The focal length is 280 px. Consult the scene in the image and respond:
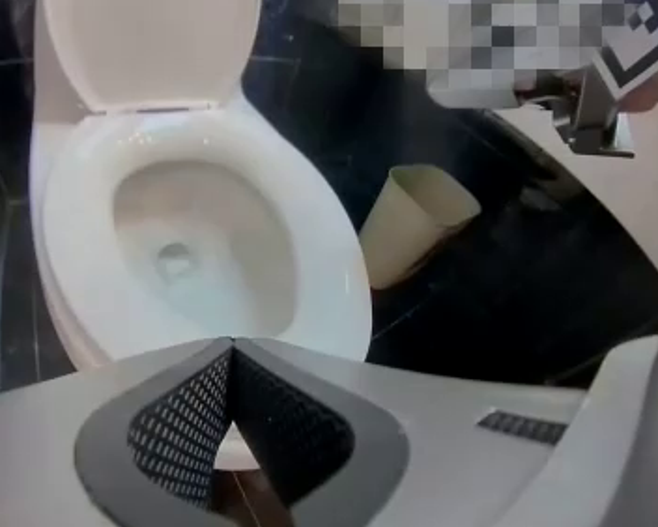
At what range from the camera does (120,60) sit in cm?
26.9

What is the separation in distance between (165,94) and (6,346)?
0.651m

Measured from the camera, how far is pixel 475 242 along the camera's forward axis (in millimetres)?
821

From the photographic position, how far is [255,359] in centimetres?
9.3

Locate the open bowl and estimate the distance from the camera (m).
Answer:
(180, 245), 0.488 m

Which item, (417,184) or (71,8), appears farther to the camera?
(417,184)

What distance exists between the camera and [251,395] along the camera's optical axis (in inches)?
3.83

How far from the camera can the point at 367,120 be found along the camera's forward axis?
36.62 inches

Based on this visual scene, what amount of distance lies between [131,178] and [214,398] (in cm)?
37.3

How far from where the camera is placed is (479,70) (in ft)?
1.286

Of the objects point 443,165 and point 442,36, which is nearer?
point 442,36

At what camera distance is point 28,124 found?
1.215 ft

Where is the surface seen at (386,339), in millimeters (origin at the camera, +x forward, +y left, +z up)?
(981, -189, -246)

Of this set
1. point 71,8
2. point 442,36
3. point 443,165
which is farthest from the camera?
point 443,165

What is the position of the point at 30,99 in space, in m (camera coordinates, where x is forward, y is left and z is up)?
(0.334, 0.669, 0.358)

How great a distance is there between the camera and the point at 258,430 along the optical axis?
0.319ft

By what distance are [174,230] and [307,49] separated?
0.693m

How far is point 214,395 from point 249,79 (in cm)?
85.6
